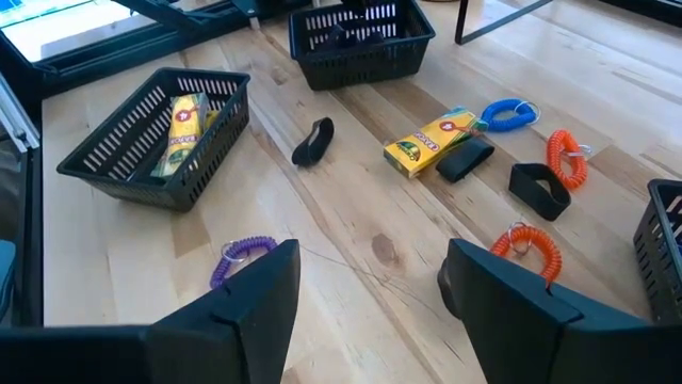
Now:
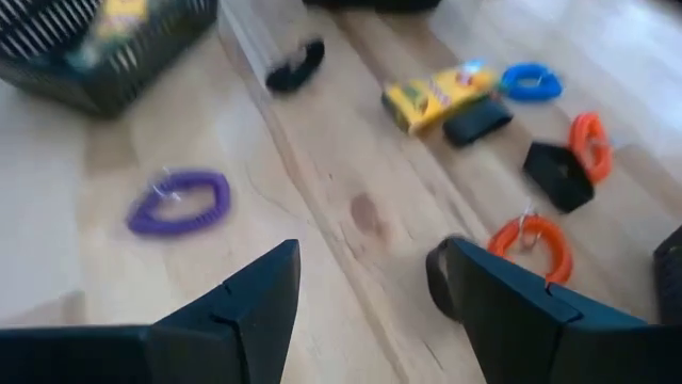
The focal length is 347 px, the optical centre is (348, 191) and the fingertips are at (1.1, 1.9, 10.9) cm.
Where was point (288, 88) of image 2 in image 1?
[310, 160]
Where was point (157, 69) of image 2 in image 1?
[212, 168]
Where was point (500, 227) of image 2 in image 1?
[495, 241]
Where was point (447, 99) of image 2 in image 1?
[435, 145]
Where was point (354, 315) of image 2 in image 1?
[386, 329]
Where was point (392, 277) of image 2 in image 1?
[413, 296]
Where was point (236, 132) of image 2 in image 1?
[276, 203]
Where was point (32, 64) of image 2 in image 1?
[130, 182]
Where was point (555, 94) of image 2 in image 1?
[531, 120]
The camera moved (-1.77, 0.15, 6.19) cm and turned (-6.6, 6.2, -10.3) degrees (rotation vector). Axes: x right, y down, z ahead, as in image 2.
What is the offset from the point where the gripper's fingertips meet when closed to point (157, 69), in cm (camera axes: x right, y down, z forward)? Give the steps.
In image 1: (212, 168)
Lens distortion: small
Corrected for the turn = (212, 168) rotated by (6.6, -6.2, 10.3) degrees = (174, 96)
Parallax in y = 96 − 69 = 27 px
Pixels from centre = 96 − 191 = -95 px
Depth = (focal length × move down − pixels from centre × move ahead) ÷ parallax = (347 × 0.15 − (-95) × 6.19) ÷ 27 = (52.05 − (-588.05)) ÷ 27 = 640.1 ÷ 27 = 23.7 cm
Right of the camera ≈ -13.3 cm
Down from the camera ≈ -8.4 cm
Offset = (right, down, depth) − fingertips = (-13.3, -8.4, 23.7) − (1.1, 1.9, 10.9) = (-14.4, -10.3, 12.8) cm
Between the fingers? no
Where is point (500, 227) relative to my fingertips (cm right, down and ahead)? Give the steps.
In image 1: (495, 241)
Lens distortion: small
Corrected for the turn = (495, 241) rotated by (6.6, -6.2, 10.3) degrees = (444, 221)
Parallax in x = 444 − 500 = -56 px
Pixels from centre = 444 − 348 = 96 px
Depth = (focal length × move right − pixels from centre × move ahead) ÷ parallax = (347 × (-1.77) − 96 × 6.19) ÷ (-56) = (-614.19 − 594.24) ÷ (-56) = -1208.43 ÷ (-56) = 21.6 cm
Right of the camera = (x − centre x) × depth ÷ focal length = (500 − 348) × 21.6 ÷ 347 = 9.5 cm
Down from the camera = (y − centre y) × depth ÷ focal length = (227 − 191) × 21.6 ÷ 347 = 2.2 cm
Offset = (right, down, depth) − fingertips = (9.5, 2.2, 21.6) − (1.1, 1.9, 10.9) = (8.4, 0.3, 10.7) cm
Between the fingers? no
